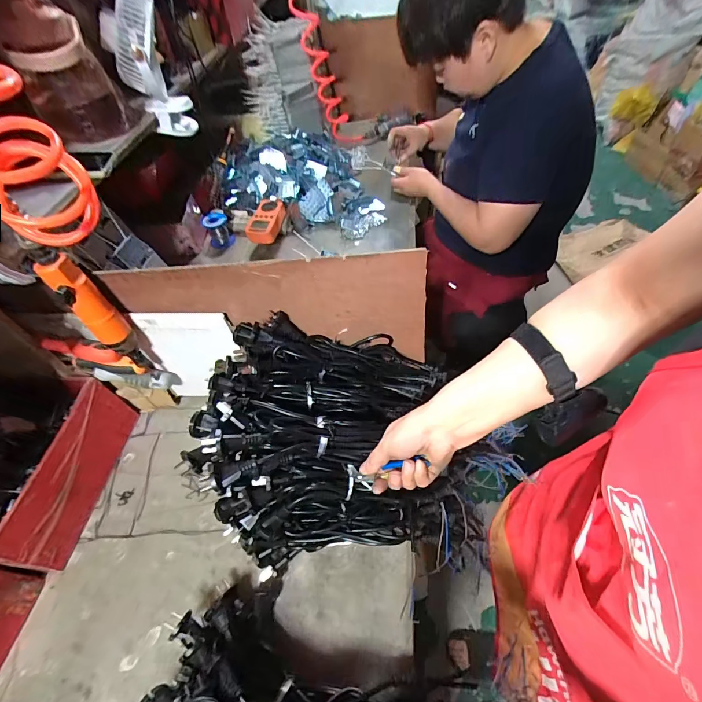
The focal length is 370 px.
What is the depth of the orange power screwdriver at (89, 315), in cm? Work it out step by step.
Opposite edges: (64, 252), (132, 371)
Actual size across the view ~ 17.9 cm
Apparent size = sqrt((132 - 64)**2 + (371 - 252)**2) = 137 px
Depth = focal length * actual size / apparent size = 370 * 17.9 / 137 = 48.3 cm
